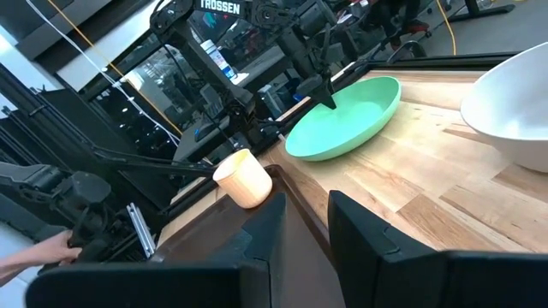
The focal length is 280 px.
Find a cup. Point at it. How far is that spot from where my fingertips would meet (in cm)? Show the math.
Where the fingertips would meet: pixel (305, 201), depth ≈ 10.9 cm
Cup: pixel (242, 178), depth ≈ 50.4 cm
Forward = object depth - fingertip depth = 50.4 - 10.9 = 39.5 cm
Right of the fingertips ≈ -7.5 cm
Down from the fingertips ≈ 2.6 cm
Total distance = √(forward² + right² + down²) = √(39.5² + (-7.5)² + 2.6²) = 40.3 cm
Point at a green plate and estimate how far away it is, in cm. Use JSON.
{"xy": [330, 132], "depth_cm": 59.9}
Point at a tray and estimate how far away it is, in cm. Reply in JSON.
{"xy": [311, 287], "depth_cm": 31.4}
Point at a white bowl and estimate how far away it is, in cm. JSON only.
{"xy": [505, 103], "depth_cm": 31.6}
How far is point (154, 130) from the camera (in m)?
3.44
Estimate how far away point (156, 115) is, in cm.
342.8
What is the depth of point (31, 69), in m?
2.76
